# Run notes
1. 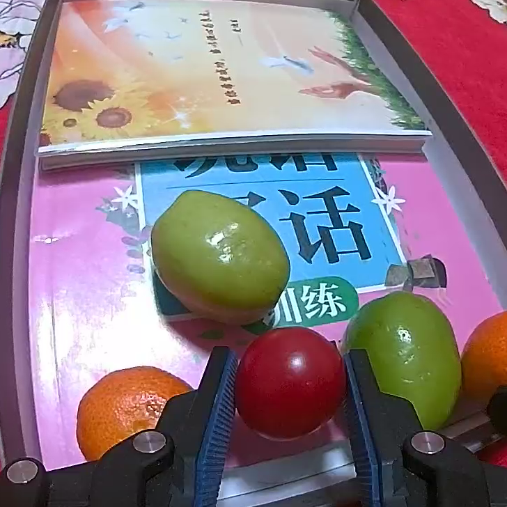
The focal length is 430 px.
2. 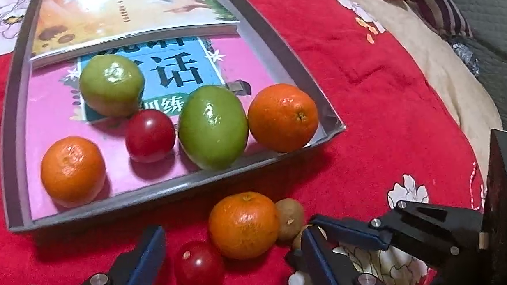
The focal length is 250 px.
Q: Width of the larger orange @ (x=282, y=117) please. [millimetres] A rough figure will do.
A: 40
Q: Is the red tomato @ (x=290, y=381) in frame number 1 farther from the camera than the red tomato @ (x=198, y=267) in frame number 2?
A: no
